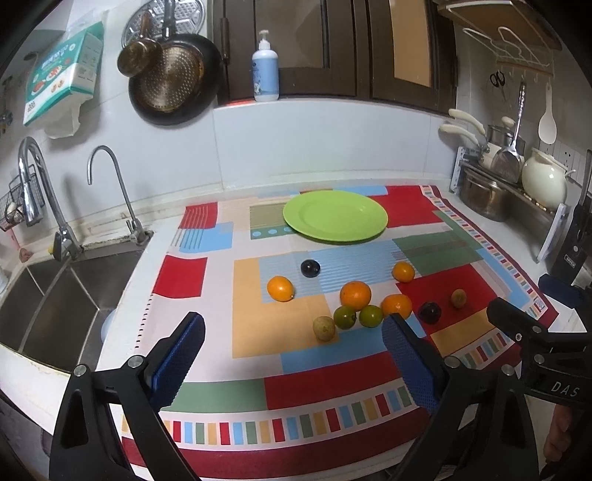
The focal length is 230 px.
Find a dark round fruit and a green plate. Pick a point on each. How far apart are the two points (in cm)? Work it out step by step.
Dark round fruit: pixel (430, 313), depth ≈ 24.6 cm
Green plate: pixel (336, 216), depth ≈ 47.4 cm
Offset across the image ≈ 17.6 cm
Depth offset = 47.4 - 24.6 = 22.8 cm
Straight-line distance = sqrt(offset across the image^2 + depth offset^2) = sqrt(17.6^2 + 22.8^2) = 28.8 cm
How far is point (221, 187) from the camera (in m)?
0.531
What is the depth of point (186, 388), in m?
0.198
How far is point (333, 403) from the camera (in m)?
0.189
